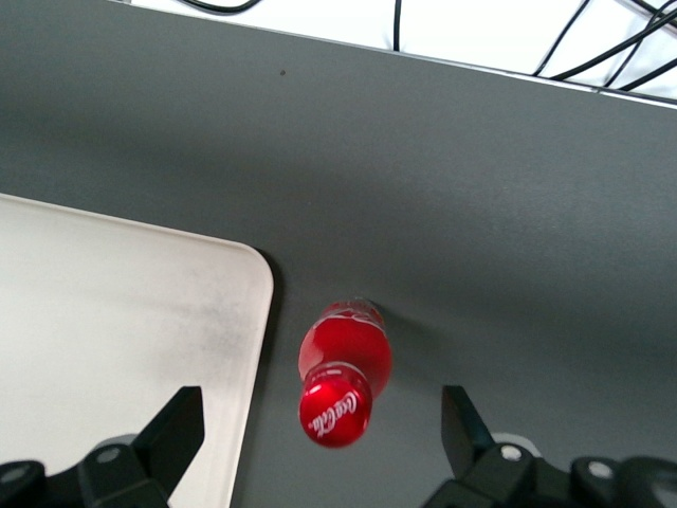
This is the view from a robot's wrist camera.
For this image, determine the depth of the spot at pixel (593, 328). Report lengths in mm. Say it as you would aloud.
Three hundred twenty-four millimetres.

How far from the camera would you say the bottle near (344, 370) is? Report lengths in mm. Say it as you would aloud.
One hundred sixty-one millimetres.

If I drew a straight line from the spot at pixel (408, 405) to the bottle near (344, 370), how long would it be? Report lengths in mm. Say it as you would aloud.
One hundred ninety-two millimetres.

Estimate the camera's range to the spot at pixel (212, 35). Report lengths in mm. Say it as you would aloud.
Three hundred thirty-six millimetres.

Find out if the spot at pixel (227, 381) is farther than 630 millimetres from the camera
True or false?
False.

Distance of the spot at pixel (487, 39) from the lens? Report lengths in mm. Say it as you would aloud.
Three hundred thirty-two millimetres.

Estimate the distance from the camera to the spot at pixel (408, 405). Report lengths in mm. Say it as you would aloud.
Three hundred twenty-eight millimetres.

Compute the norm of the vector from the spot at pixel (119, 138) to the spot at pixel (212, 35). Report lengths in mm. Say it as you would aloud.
One hundred sixteen millimetres.

